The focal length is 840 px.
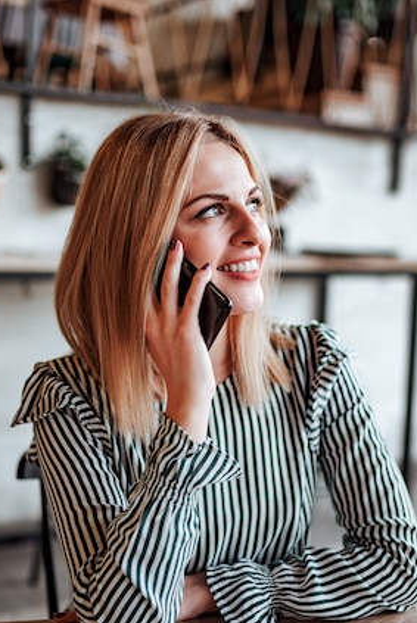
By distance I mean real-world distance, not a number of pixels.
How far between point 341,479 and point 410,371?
250cm

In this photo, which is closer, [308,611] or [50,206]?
[308,611]

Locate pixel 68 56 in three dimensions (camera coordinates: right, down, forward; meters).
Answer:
(-0.77, -1.40, 4.61)

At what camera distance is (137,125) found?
1251 mm

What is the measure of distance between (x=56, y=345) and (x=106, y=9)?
218 centimetres

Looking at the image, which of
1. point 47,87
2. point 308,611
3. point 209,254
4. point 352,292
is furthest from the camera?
point 352,292

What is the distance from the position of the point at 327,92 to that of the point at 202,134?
312 cm

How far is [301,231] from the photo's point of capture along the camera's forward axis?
4034mm

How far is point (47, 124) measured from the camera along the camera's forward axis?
10.9ft

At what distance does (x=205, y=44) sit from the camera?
731 centimetres

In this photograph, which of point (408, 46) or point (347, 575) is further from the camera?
point (408, 46)

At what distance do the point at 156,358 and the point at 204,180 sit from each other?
0.91 ft

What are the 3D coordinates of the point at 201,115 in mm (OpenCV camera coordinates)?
(-12, -308, 1328)

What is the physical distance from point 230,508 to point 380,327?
3.25 metres

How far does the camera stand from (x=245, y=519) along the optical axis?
4.09ft

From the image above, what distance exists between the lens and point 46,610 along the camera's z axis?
103 inches

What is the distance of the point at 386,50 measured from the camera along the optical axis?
4732mm

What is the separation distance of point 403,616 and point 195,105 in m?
2.80

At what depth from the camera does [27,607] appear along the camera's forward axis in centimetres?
268

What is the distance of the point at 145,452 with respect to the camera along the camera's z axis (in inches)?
47.8

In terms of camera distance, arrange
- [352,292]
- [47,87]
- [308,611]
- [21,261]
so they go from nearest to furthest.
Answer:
[308,611] < [21,261] < [47,87] < [352,292]

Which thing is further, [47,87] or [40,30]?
[40,30]

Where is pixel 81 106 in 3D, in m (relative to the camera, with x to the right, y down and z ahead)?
(-0.51, -0.83, 3.40)
